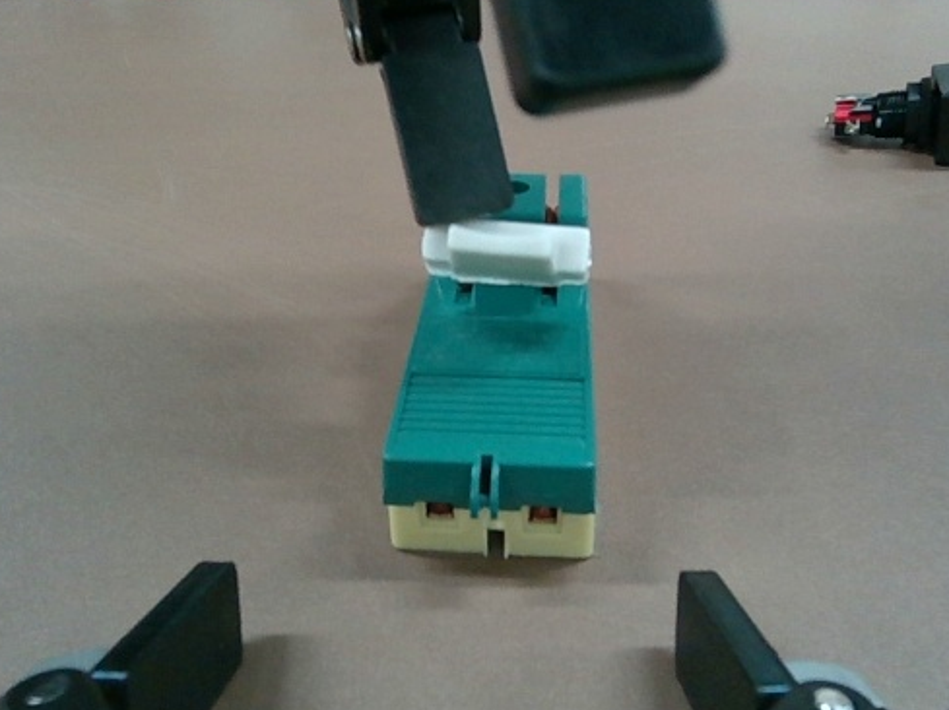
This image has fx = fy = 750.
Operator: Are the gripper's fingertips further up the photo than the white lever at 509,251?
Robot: No.
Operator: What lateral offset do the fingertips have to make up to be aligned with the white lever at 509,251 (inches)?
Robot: I'd say 0.4in to the right.
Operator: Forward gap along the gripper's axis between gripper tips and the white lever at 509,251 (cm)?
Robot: Close to 1.3cm.
